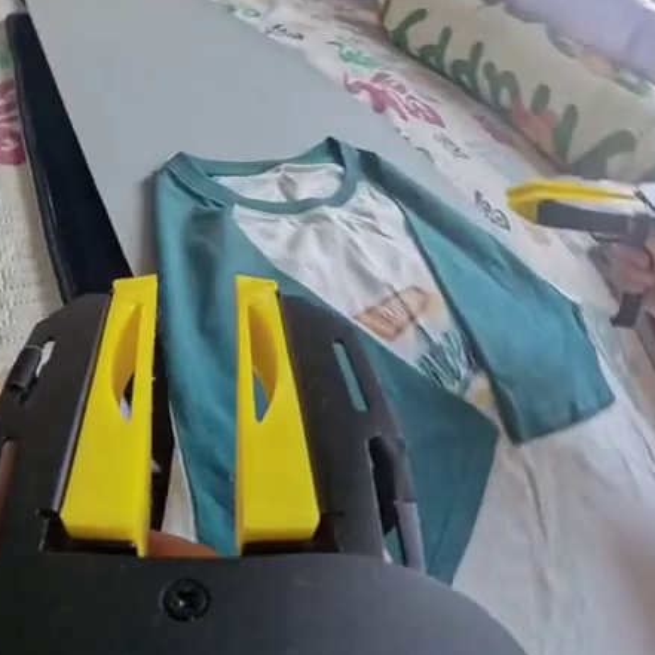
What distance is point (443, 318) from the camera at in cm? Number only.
59.6
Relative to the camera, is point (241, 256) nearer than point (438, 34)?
Yes.
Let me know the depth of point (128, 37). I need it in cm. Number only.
79.0
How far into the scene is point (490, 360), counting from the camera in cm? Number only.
58.2
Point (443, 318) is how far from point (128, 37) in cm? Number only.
96.4
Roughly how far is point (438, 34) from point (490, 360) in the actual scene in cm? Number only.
165.3
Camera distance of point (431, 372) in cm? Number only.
52.7
